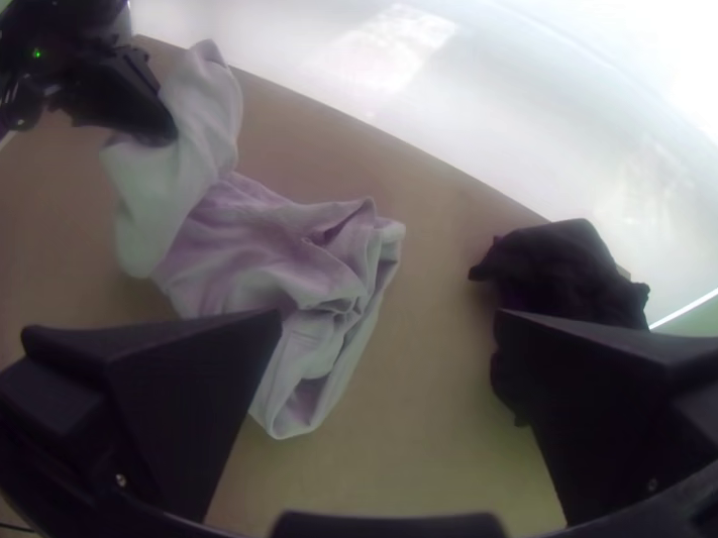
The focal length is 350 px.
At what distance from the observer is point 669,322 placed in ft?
1.922

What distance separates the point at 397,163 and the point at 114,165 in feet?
1.233

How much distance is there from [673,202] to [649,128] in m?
0.151

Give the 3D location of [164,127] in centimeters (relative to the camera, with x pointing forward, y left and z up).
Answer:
(19.1, 13.3, 8.9)

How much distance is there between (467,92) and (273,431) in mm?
540

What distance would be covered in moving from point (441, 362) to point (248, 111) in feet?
1.524

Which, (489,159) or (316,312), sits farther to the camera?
(489,159)

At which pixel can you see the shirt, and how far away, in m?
(279,250), 0.356 m

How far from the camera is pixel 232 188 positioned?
1.356ft

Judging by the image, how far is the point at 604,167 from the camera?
43.9 cm

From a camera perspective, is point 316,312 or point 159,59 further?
point 159,59

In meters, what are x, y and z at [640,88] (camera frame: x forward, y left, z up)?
(0.308, -0.384, 0.238)

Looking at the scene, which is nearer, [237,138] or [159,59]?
[237,138]

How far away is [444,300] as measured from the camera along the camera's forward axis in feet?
1.295

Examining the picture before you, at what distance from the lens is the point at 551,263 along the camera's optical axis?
1.132 ft

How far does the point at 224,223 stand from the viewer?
0.365 m

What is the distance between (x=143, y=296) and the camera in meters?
0.361

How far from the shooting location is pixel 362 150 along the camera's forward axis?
481 millimetres
